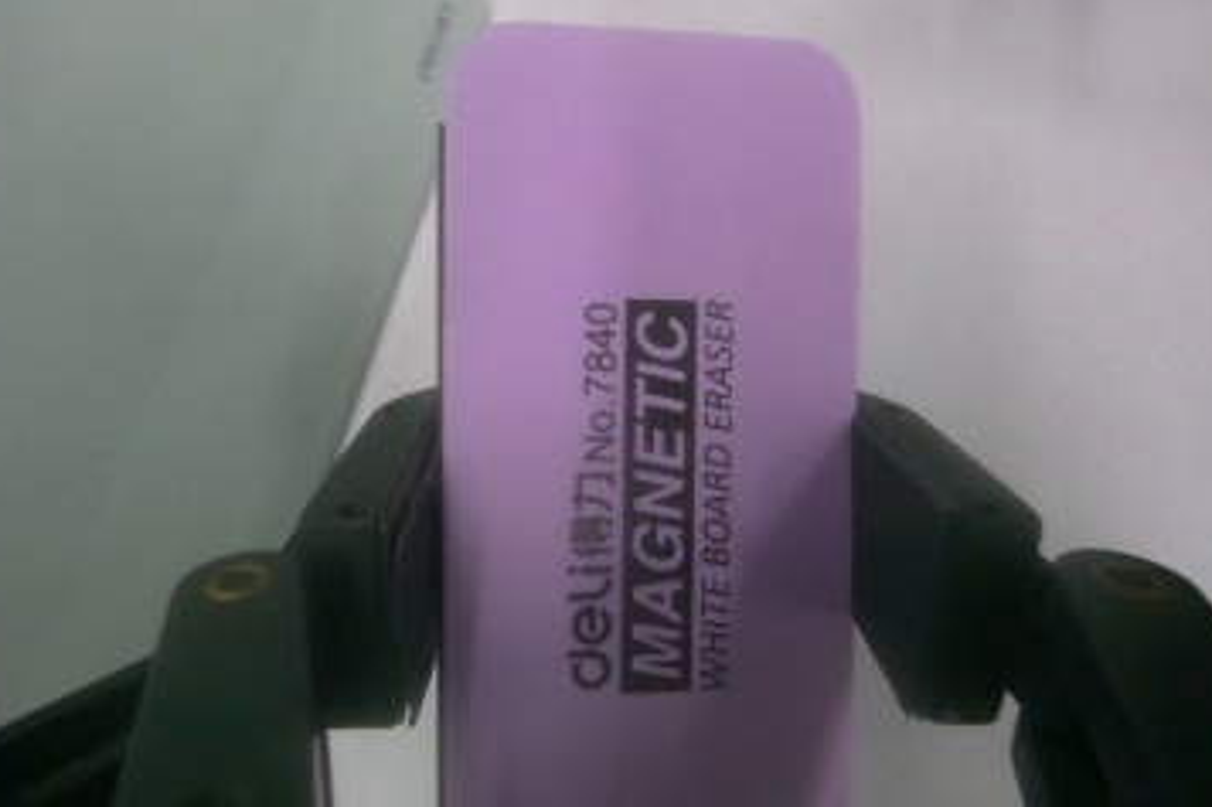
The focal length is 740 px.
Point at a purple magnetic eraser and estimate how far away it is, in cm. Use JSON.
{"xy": [651, 151], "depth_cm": 8.2}
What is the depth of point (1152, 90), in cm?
17.8
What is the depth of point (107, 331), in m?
0.109
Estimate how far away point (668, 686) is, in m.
0.079
